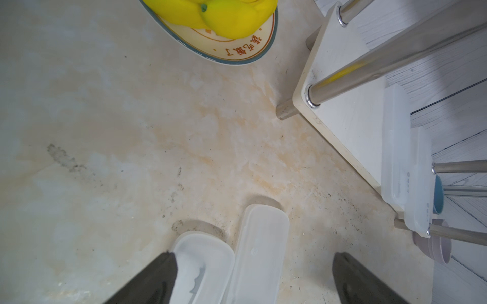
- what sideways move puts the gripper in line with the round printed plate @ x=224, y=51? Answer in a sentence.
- The off-center distance of the round printed plate @ x=224, y=51 from the gripper centerline is 3.2 centimeters to the left.
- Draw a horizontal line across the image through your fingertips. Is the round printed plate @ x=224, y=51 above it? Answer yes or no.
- Yes.
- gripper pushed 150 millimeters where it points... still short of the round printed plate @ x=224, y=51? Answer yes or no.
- yes
